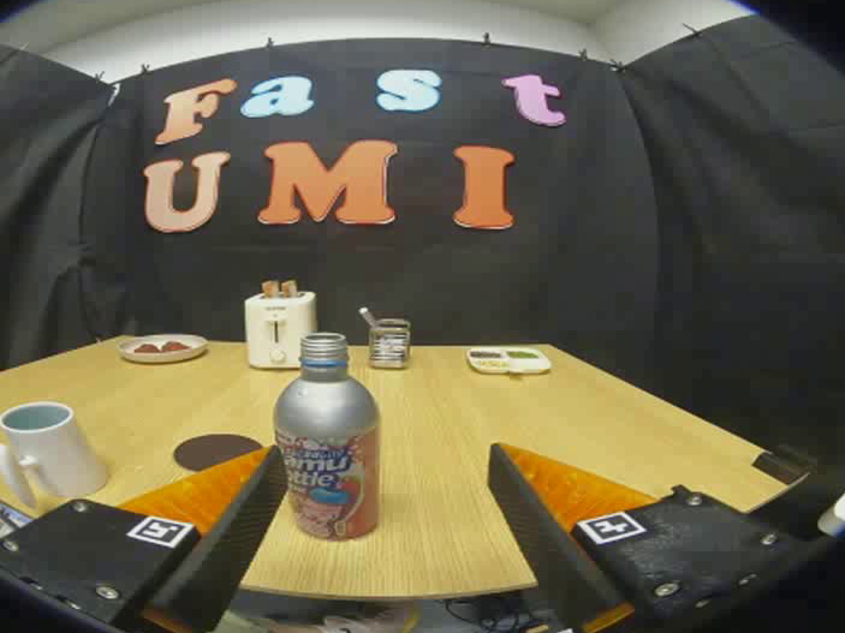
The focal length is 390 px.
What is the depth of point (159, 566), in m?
0.056
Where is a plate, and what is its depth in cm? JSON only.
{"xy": [197, 345], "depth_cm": 81.9}
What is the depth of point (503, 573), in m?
0.194
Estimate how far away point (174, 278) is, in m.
0.936
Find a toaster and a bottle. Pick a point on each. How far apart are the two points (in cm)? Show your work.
Toaster: pixel (277, 317), depth ≈ 68.3 cm
Bottle: pixel (325, 407), depth ≈ 20.2 cm
Difference across the image ≈ 15.9 cm
Depth difference = 68.3 − 20.2 = 48.1 cm
Straight-line distance = √(difference across the image² + depth difference²) = √(15.9² + 48.1²) = 50.7 cm
